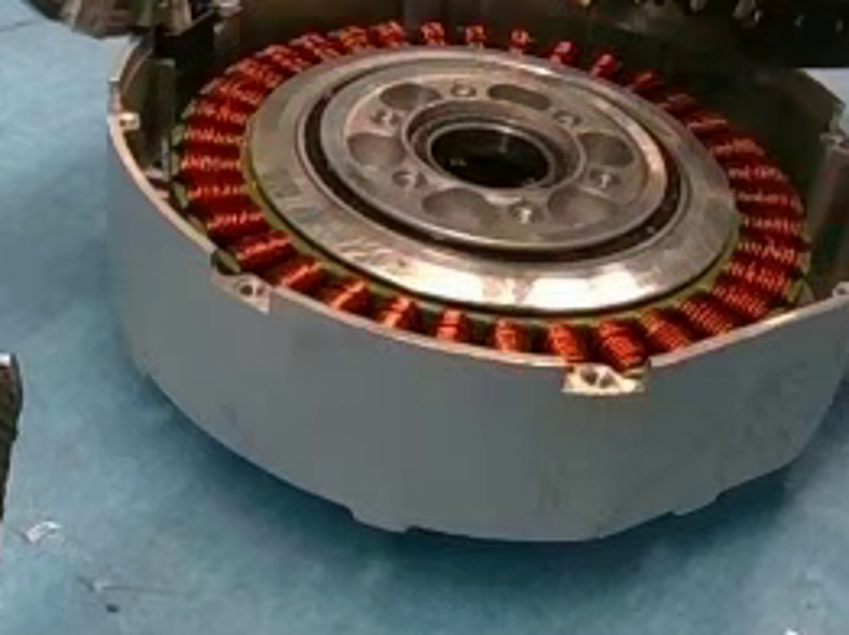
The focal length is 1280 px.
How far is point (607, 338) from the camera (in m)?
0.131
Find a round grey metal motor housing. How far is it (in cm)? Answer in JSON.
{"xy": [403, 426], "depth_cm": 12.2}
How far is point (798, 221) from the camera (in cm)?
15.4
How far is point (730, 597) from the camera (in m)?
0.140
